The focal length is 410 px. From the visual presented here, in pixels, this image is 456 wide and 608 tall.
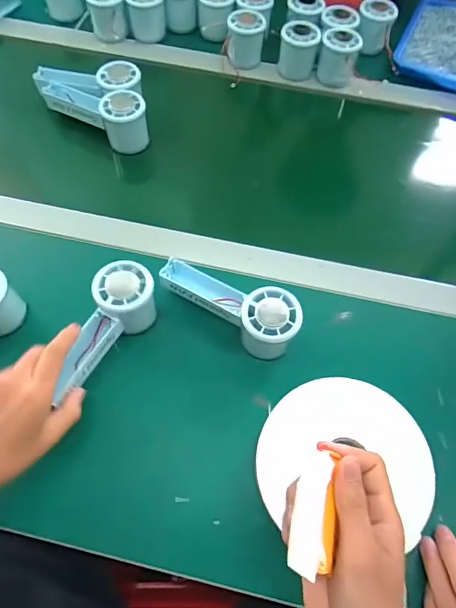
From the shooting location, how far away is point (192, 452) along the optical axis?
423mm

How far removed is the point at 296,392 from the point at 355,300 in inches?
5.25

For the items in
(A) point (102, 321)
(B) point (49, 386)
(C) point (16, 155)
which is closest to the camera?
(B) point (49, 386)

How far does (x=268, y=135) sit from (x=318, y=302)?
797 mm

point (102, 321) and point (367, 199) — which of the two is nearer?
point (102, 321)

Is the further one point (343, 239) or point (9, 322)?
point (343, 239)

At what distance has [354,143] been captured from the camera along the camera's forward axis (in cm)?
104.7

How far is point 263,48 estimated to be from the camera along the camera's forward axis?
65.5 cm

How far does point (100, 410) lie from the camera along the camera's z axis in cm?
41.5

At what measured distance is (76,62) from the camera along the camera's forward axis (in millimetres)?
727

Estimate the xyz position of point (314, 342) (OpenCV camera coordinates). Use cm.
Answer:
(9.3, 4.2, 44.2)

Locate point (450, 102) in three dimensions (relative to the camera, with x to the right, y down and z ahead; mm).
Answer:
(343, -311, 629)

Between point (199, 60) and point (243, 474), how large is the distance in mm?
594

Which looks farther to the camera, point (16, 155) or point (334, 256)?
point (16, 155)

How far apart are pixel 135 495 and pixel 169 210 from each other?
3.267 feet

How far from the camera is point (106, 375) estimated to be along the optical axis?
423 mm

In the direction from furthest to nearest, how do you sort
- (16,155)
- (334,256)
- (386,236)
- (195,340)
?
(16,155) → (334,256) → (386,236) → (195,340)

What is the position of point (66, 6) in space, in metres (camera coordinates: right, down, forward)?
(-0.263, -0.485, 0.665)

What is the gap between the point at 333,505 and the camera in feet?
0.837

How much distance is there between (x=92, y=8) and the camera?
0.619 metres

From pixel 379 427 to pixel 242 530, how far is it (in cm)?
16.5

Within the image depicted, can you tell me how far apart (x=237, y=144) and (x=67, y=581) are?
1.036 meters

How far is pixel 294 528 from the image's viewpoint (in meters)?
0.251
